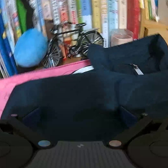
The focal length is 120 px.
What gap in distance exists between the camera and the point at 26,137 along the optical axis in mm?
63

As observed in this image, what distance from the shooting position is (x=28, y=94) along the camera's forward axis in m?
0.158

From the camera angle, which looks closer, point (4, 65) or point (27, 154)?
point (27, 154)

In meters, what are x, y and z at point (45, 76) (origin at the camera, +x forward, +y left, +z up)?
(0.216, 0.071, 0.014)

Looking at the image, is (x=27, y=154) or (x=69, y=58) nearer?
(x=27, y=154)

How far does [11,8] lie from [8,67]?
12.7 cm

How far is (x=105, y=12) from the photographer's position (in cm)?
24.5

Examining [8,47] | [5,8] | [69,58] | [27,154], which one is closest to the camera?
[27,154]

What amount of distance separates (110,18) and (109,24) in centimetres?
1.6

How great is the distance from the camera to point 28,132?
0.222ft

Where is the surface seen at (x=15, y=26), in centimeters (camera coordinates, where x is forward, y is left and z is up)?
(19.2, 13.6, 11.2)

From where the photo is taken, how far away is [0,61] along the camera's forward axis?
0.703ft

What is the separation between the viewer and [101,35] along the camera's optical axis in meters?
0.272

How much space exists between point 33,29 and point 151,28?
271 mm

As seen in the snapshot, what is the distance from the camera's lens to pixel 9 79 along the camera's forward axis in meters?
0.212

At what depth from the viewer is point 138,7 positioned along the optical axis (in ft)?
0.698

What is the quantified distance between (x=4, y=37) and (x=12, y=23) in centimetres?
3.2
